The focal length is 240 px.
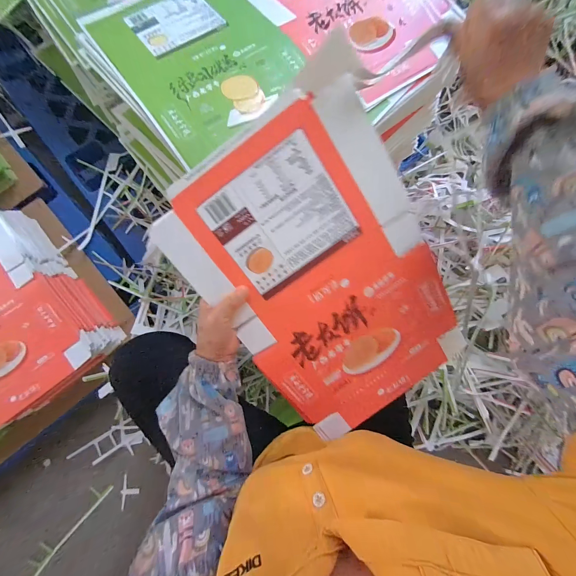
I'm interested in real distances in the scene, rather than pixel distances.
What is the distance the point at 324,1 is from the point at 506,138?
1.666 feet

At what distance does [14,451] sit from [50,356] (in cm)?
47.1

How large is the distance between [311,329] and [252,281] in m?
0.109

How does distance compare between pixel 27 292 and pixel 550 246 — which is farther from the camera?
pixel 27 292

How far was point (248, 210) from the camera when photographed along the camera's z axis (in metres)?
0.304

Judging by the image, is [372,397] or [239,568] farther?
[372,397]

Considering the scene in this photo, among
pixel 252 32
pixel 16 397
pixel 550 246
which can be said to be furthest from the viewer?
pixel 16 397

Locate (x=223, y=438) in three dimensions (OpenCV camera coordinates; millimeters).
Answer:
(-87, 202, 328)

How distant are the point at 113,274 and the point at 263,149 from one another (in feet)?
2.206

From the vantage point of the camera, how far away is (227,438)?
0.329 metres

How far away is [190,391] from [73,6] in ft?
2.915

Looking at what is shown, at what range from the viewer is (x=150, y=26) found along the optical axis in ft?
1.563

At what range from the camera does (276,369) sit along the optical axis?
36.7 centimetres

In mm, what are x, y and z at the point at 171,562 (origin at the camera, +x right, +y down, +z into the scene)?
(-116, 274, 244)

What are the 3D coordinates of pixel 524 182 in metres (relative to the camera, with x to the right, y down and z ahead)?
(0.249, -0.110, 0.257)

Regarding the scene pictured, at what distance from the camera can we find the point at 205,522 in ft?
0.907

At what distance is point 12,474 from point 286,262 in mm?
1079

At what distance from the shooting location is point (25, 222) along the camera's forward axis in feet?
2.162

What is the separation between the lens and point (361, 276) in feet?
1.115

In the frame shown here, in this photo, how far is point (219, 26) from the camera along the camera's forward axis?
0.481 metres

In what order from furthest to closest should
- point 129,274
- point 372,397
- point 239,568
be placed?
point 129,274
point 372,397
point 239,568

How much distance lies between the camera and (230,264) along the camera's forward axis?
32.3cm

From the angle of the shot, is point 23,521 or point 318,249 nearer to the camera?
point 318,249
